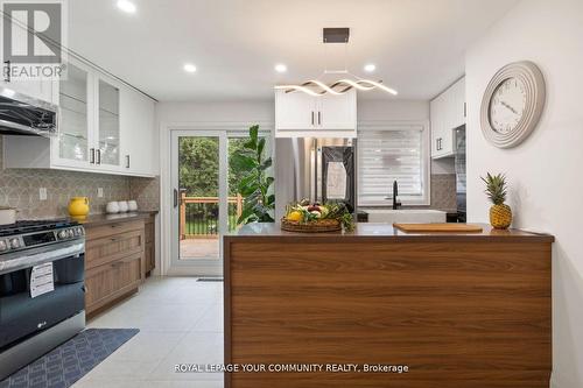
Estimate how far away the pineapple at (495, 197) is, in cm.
216.6
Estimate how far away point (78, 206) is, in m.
3.402
